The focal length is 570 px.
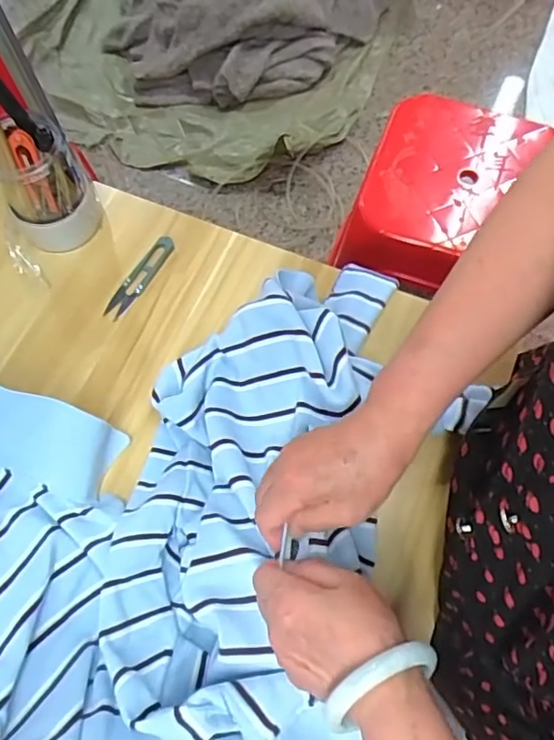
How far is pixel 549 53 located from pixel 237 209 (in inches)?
40.93

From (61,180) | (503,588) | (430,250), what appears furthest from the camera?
(430,250)

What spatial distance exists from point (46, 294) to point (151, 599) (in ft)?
1.033

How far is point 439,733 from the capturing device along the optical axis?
0.268 m

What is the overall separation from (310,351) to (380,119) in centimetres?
140.5

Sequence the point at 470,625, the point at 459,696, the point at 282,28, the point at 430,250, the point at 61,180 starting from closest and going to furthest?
the point at 470,625, the point at 459,696, the point at 61,180, the point at 430,250, the point at 282,28

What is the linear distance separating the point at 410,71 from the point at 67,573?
173.8 centimetres

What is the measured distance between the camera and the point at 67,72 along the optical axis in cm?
170.4

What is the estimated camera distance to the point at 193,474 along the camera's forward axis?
1.584ft

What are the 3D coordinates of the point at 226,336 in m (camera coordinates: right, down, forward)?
(-0.044, -0.029, 0.500)

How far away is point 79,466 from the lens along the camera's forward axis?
0.483 m

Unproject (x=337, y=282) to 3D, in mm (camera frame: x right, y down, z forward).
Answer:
(61, -88, 577)

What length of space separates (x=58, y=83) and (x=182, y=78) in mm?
374

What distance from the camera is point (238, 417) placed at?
1.608ft

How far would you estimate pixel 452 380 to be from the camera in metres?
0.329

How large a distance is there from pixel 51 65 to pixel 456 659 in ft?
6.138

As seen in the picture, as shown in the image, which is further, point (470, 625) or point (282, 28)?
point (282, 28)

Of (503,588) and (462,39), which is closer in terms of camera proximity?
(503,588)

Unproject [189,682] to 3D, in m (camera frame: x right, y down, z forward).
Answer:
(-0.065, 0.232, 0.426)

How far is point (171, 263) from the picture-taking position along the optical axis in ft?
1.976

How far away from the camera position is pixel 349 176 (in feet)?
5.171

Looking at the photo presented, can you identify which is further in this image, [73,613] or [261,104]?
[261,104]

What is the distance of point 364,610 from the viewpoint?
315mm
